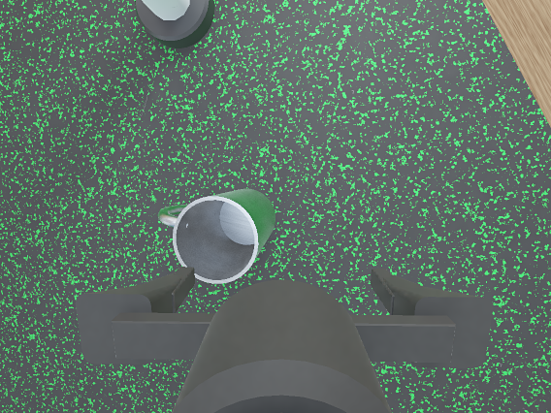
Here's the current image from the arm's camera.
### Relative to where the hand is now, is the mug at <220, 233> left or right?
left

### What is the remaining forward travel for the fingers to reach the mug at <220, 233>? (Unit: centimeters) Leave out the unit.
14.2

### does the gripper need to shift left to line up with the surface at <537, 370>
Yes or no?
No.

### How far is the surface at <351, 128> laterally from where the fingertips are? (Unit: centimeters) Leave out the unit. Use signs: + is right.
8.0

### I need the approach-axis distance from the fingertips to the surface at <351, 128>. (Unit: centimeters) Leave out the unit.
15.2

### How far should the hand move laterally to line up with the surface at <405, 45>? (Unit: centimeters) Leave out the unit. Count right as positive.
13.5

